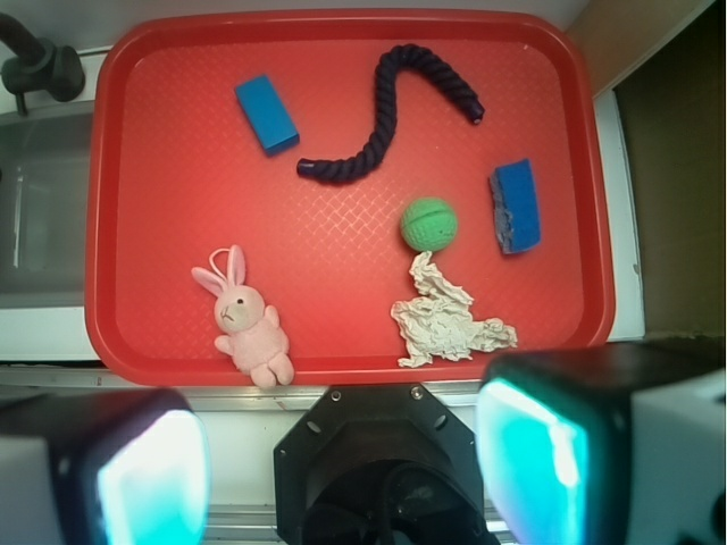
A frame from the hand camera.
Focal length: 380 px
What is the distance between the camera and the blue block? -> 28.5 cm
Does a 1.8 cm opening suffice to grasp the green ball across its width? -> no
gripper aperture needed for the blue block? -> 2.9 cm
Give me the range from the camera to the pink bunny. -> 25.0 cm
